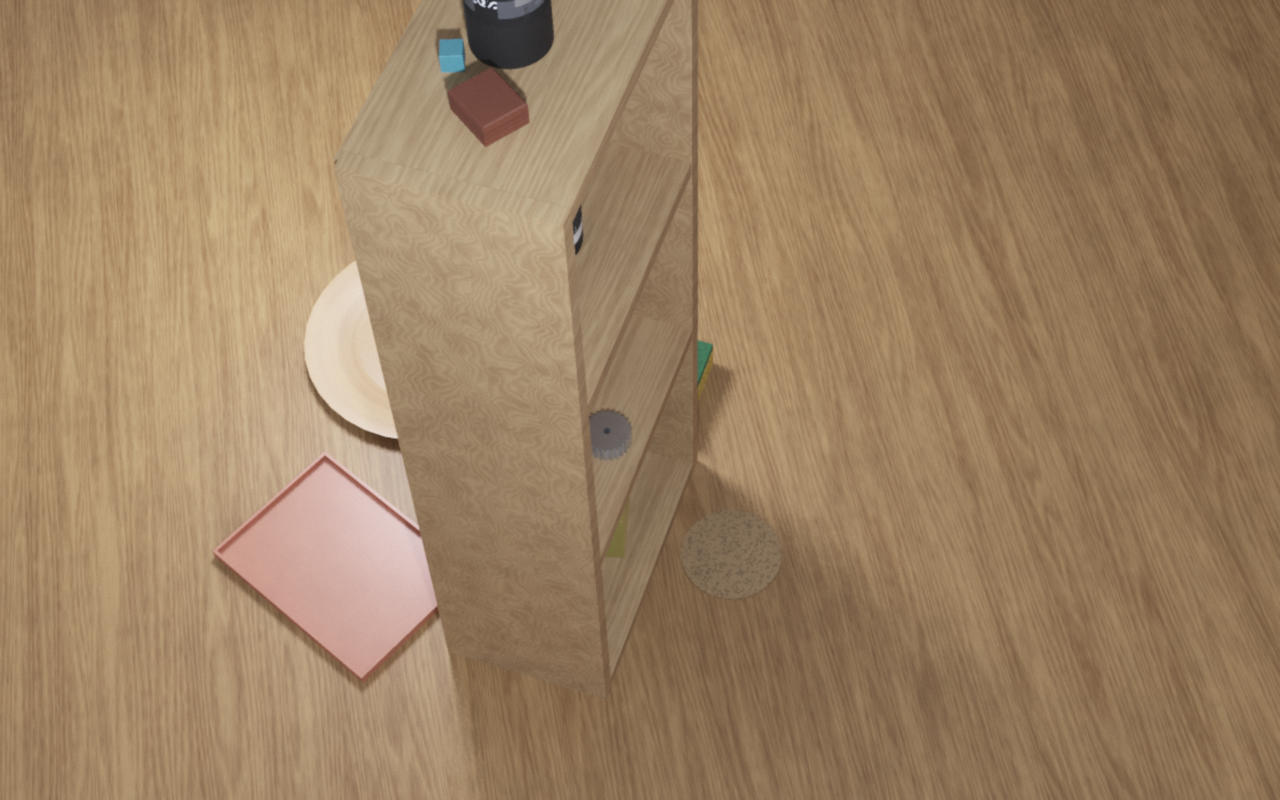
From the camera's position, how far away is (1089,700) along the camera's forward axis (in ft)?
6.039

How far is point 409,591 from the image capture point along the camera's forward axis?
6.298ft

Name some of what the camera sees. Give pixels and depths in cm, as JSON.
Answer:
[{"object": "gear", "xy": [609, 435], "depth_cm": 170.5}]

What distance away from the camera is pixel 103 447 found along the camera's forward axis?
6.648 feet

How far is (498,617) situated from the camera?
70.18 inches

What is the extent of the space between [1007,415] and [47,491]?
3.258ft

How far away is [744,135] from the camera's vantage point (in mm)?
2243

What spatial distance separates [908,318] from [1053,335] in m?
0.154

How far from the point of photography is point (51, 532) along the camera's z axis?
6.465 feet

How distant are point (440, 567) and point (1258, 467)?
846 millimetres

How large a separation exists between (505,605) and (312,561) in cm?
27.7

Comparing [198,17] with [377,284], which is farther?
[198,17]

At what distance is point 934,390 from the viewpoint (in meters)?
2.041

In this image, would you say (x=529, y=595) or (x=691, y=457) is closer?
(x=529, y=595)

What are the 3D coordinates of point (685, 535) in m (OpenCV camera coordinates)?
(0.045, 0.135, 1.946)

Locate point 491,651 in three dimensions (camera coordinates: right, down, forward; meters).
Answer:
(-0.141, 0.239, 1.851)

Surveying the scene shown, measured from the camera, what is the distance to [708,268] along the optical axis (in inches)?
84.15

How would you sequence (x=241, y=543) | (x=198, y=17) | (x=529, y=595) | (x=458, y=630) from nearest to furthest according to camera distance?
(x=529, y=595), (x=458, y=630), (x=241, y=543), (x=198, y=17)
